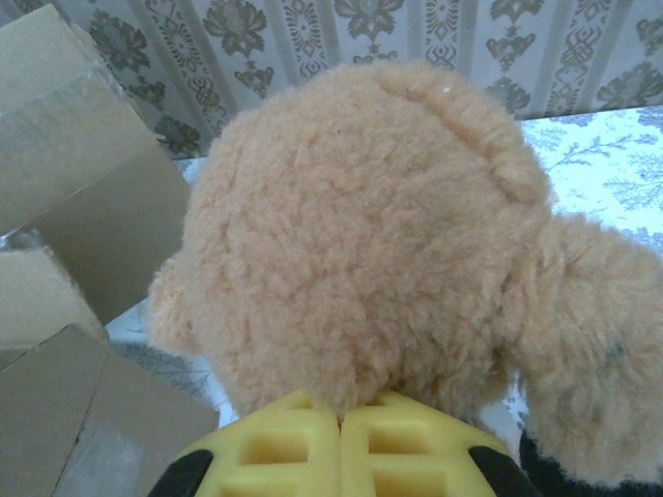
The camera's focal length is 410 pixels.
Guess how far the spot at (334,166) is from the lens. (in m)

0.080 m

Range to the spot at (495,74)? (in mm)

452 mm

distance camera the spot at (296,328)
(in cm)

7.9 cm

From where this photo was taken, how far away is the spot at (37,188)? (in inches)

11.9 in

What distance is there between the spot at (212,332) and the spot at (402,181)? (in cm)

5.2 cm

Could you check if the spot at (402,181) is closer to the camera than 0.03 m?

no

